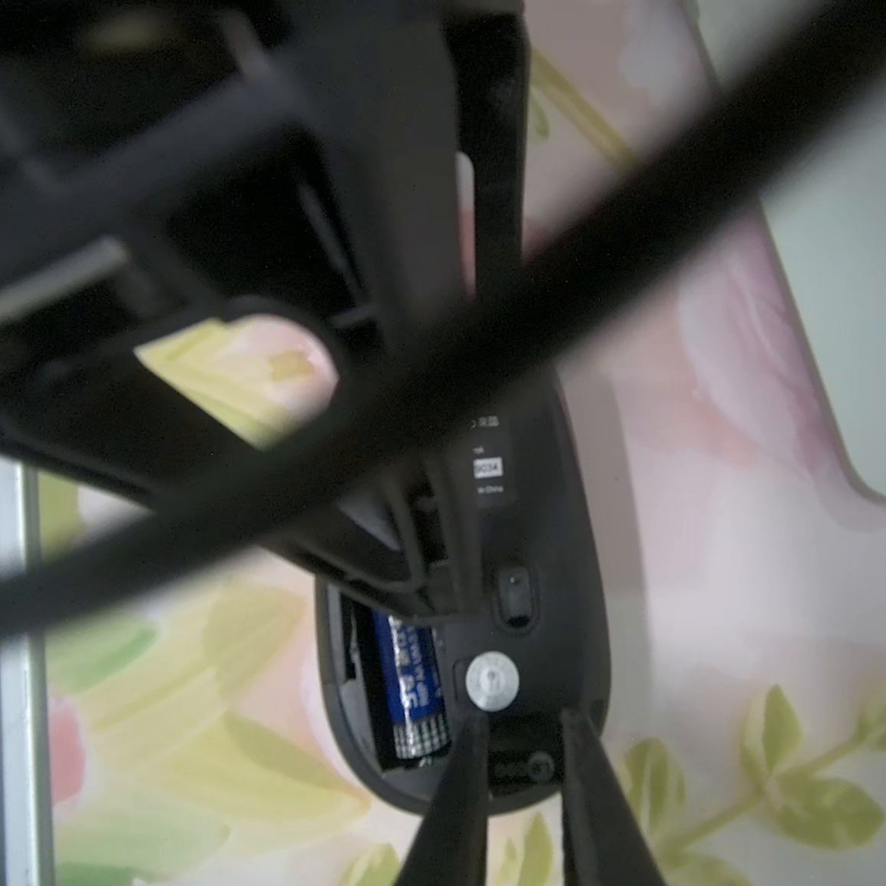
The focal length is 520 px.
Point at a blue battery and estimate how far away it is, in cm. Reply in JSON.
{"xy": [407, 650], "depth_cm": 10.3}
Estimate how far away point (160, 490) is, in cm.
6.5
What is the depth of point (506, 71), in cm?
8.9
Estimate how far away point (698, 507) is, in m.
0.130
